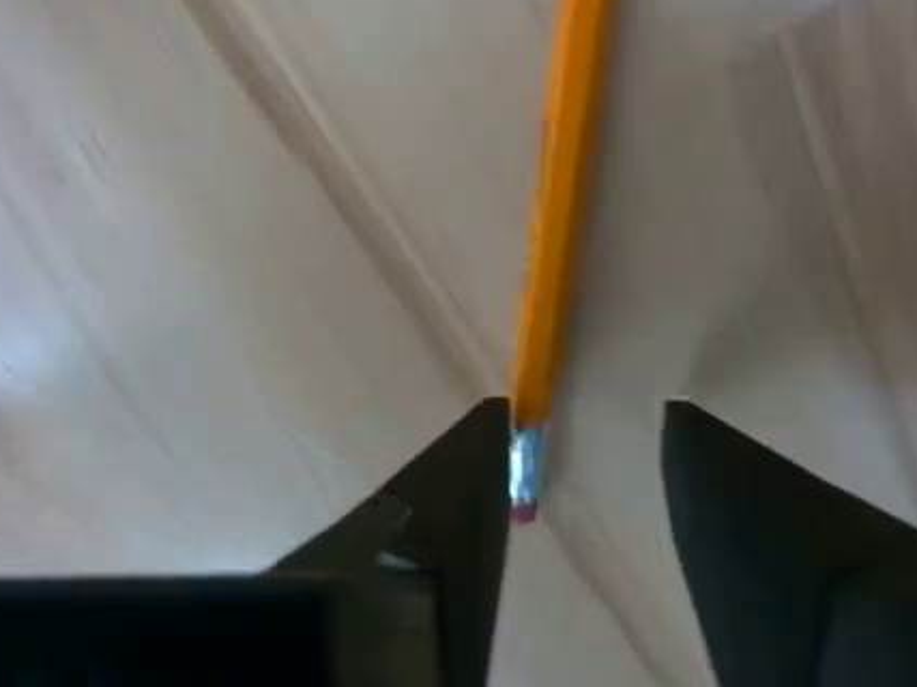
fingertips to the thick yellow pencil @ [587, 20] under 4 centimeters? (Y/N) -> N
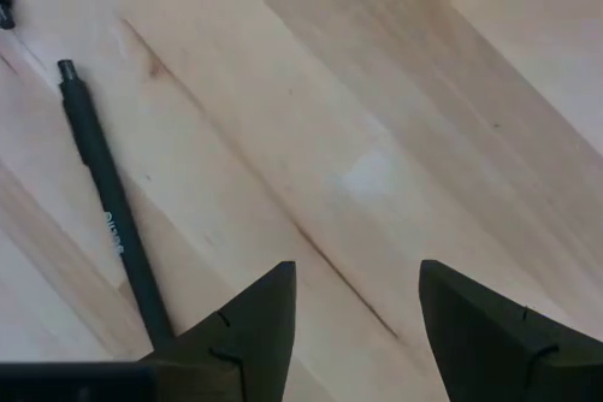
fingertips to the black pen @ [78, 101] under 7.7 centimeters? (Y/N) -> N
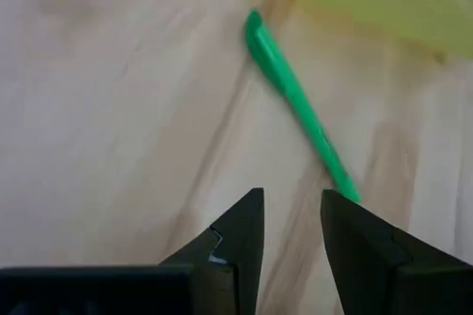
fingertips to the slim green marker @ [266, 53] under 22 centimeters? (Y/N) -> Y
